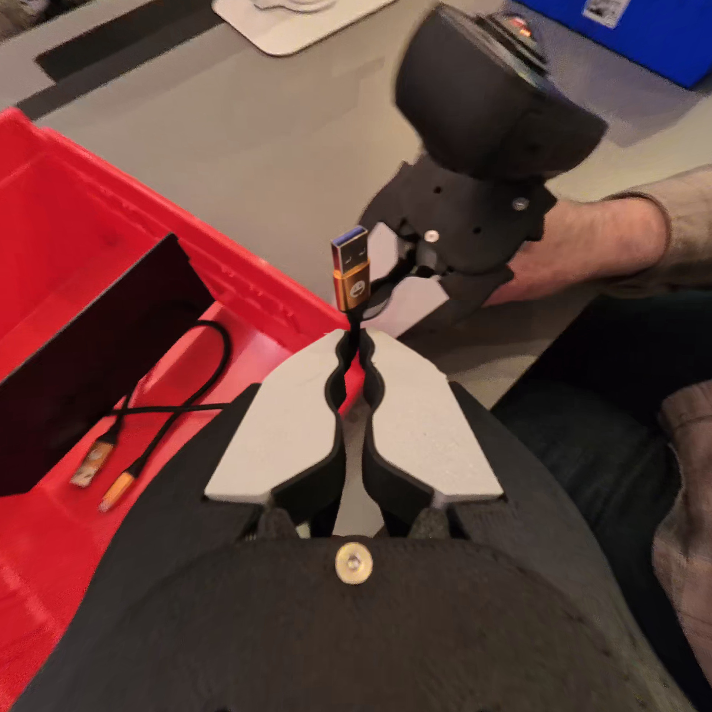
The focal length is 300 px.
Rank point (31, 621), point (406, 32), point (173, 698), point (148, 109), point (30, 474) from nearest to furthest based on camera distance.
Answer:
point (173, 698) → point (31, 621) → point (30, 474) → point (148, 109) → point (406, 32)

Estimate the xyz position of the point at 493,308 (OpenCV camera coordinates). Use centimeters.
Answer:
(11.8, -4.1, 25.6)

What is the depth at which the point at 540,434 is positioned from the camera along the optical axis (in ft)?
0.833

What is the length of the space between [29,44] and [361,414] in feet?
2.156

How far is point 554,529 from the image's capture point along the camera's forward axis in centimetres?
5.7

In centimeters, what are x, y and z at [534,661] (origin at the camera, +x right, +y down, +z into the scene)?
(2.4, 4.0, 4.0)

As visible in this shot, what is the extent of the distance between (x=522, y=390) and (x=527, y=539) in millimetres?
260

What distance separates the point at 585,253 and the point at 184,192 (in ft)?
1.174

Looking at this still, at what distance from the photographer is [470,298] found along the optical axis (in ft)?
0.527

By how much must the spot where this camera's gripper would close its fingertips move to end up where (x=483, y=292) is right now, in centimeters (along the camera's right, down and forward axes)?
(6.7, -2.3, 1.5)

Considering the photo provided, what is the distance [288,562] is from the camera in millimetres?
49

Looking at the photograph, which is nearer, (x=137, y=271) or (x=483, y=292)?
(x=483, y=292)

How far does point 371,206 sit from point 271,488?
166mm

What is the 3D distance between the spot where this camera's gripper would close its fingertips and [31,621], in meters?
0.215

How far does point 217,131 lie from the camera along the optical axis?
336 mm

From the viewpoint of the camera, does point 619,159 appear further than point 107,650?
Yes

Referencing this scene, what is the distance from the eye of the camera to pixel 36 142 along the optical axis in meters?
0.207

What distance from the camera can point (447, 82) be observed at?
0.076m

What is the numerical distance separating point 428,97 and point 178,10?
59.2 centimetres

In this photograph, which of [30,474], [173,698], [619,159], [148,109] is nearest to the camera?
[173,698]

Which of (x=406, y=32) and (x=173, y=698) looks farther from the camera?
(x=406, y=32)

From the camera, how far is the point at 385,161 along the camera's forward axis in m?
0.314

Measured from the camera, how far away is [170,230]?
0.620ft

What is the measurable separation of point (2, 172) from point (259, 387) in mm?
275

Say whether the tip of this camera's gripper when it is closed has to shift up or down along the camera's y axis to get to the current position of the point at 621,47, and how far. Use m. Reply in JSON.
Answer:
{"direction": "up", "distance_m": 0.352}

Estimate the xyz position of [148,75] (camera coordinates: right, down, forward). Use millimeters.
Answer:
(-257, -347, 370)

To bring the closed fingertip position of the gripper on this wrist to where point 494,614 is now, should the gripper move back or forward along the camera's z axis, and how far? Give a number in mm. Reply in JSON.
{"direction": "back", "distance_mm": 99}
